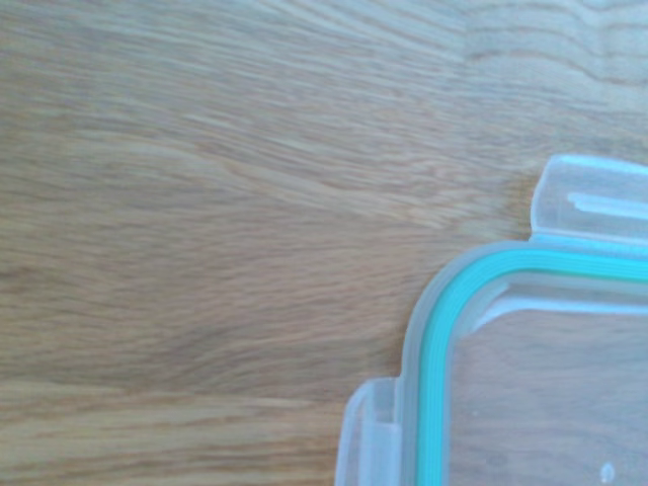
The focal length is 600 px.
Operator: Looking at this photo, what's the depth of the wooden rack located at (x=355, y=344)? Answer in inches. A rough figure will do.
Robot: no wooden rack in view
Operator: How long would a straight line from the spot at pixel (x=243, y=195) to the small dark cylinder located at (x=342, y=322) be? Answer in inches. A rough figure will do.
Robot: no small dark cylinder in this image
